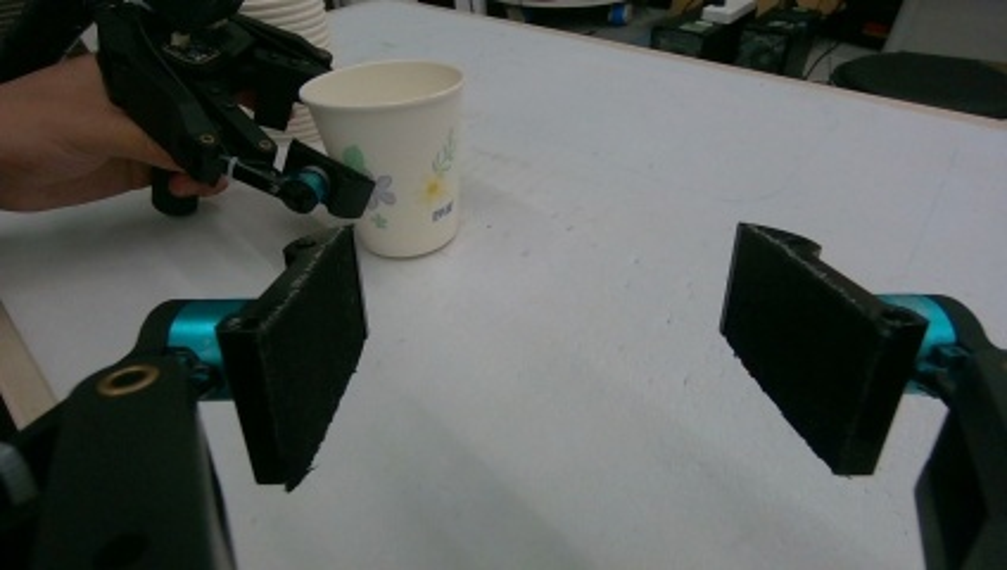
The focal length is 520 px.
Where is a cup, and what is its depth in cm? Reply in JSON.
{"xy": [397, 153], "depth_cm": 22.6}
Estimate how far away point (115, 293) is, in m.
0.256
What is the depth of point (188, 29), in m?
0.228
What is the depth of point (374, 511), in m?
0.167
